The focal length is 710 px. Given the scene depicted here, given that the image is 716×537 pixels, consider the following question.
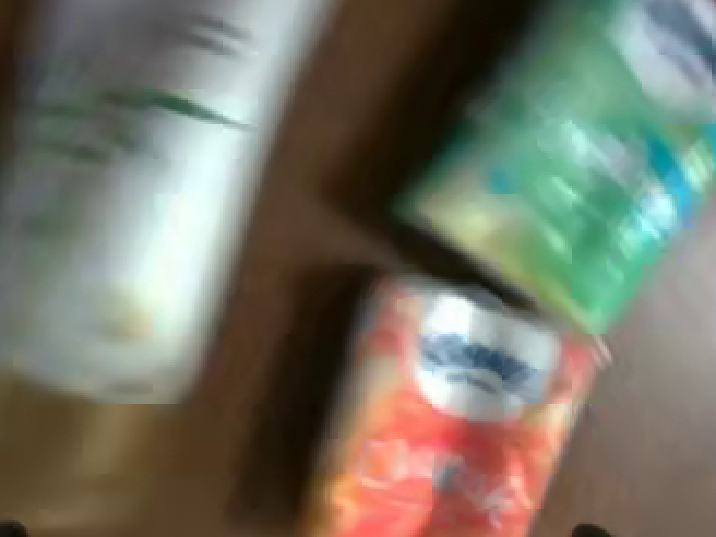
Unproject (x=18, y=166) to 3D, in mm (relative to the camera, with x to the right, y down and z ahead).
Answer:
(-61, -18, 123)

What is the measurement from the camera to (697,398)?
0.204m

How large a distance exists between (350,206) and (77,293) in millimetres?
76

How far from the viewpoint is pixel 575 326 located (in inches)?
5.97

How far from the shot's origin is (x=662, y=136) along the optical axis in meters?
0.148

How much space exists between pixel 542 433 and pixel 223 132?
0.100 metres

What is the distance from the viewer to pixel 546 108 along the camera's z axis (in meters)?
0.144

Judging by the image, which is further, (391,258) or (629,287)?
(391,258)

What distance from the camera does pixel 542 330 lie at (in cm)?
16.6

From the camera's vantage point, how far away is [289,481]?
18.3 cm

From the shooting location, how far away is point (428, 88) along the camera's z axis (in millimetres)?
176

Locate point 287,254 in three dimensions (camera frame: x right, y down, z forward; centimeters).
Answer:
(-1.8, -0.3, 17.5)

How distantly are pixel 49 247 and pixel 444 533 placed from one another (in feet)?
0.360

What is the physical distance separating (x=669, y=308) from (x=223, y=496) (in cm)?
12.9

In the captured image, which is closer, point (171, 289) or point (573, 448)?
point (171, 289)

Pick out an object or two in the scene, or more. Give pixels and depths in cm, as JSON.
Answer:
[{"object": "orange pack", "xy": [444, 439], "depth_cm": 16.5}, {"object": "green pack", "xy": [599, 123], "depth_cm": 14.5}, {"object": "white bottle", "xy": [149, 134], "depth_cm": 12.2}]

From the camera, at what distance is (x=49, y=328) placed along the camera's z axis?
11.8 centimetres

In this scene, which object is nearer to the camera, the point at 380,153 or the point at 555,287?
the point at 555,287
